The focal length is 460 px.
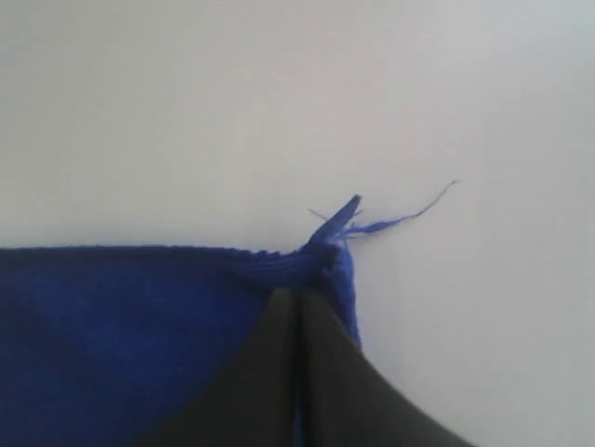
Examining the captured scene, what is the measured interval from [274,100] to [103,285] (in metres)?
0.08

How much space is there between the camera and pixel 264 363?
0.08 m

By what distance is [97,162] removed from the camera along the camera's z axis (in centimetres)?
15.5

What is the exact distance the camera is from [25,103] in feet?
0.51

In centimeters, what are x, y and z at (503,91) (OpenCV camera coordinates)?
(7.0, -3.9, 15.7)

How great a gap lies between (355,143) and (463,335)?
2.83 inches

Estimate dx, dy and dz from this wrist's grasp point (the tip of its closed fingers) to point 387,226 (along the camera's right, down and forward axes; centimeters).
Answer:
(3.1, -2.5, 3.3)

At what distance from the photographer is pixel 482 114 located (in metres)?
0.16

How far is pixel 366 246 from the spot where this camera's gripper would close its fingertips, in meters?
0.04

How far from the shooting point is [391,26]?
0.16 metres

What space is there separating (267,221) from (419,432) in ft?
0.33

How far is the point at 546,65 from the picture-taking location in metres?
0.16

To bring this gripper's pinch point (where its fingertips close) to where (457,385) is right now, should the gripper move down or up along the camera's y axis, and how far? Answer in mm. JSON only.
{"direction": "down", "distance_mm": 25}

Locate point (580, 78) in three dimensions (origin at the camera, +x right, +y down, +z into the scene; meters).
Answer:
(0.097, -0.043, 0.158)

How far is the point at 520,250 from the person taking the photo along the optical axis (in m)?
0.15

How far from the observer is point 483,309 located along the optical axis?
0.15 m

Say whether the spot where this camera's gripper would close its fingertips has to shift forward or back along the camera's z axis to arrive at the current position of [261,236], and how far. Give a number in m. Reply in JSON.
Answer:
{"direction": "forward", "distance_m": 0.033}

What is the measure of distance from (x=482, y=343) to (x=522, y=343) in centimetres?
1.3

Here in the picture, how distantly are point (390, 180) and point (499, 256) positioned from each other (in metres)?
0.04

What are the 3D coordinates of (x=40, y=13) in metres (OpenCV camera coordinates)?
(-0.088, -0.066, 0.160)

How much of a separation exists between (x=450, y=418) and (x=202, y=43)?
14.9 centimetres

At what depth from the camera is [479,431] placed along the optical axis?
0.15m
